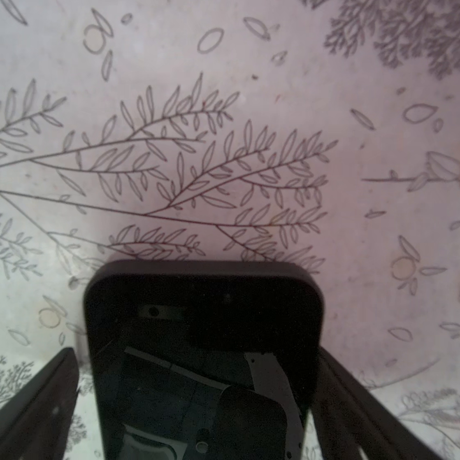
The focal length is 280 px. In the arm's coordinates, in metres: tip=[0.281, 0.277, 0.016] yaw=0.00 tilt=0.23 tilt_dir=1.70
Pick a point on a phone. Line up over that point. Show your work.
Phone: at (203, 308)
Going straight down, the gripper lands at: (188, 364)
Offset right in the picture ≈ 0.005 m
Offset up in the picture ≈ 0.025 m
Picture right, in the arm's axes = (cos(yaw), sin(yaw)) = (cos(0.00), sin(0.00)) = (1.000, 0.000)
Picture up, in the arm's axes = (-sin(yaw), cos(yaw)) = (0.000, 1.000)
Move = offset right · picture right + offset up · picture up = 0.005 · (1.000, 0.000) + 0.025 · (0.000, 1.000) = (0.005, 0.025) m
New position = tip + move = (0.281, 0.277) + (0.005, 0.025) = (0.286, 0.302) m
Length of the move = √(0.005² + 0.025²) = 0.025 m
Lined up before moving (within 0.02 m)? 0.025 ≥ 0.02, so no
